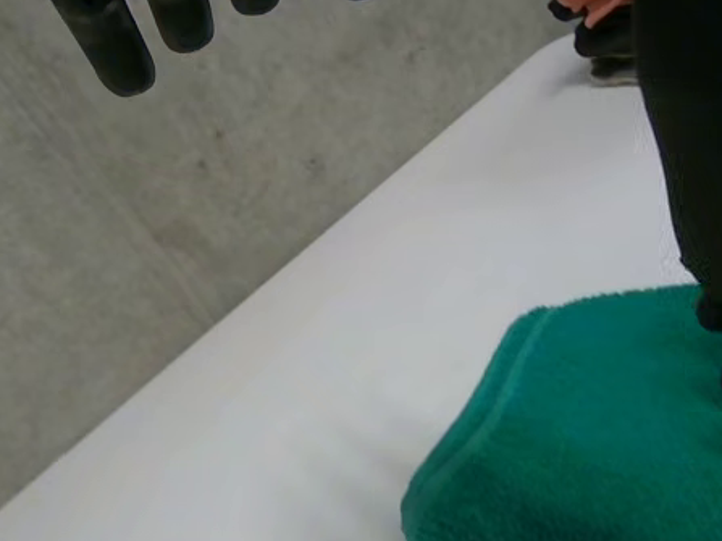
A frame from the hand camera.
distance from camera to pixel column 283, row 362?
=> 21.5in or so.
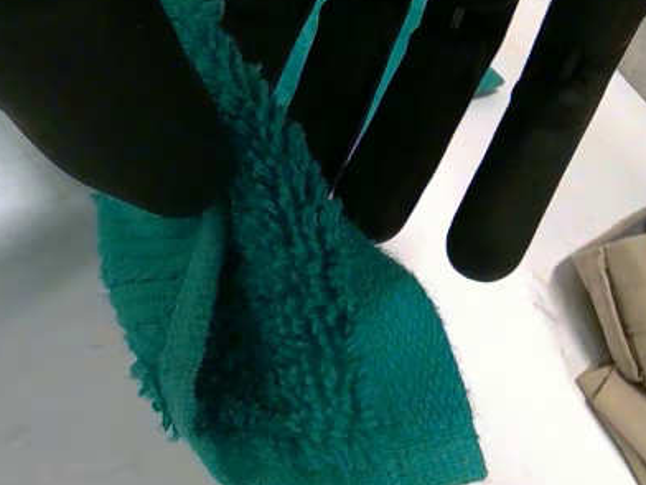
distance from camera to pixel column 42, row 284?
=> 6.2in or so.
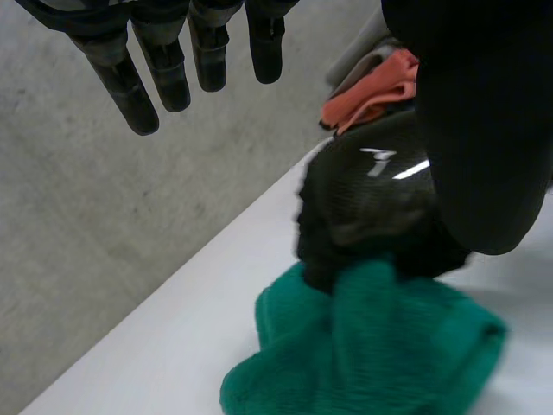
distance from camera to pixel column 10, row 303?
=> 21.8in or so.
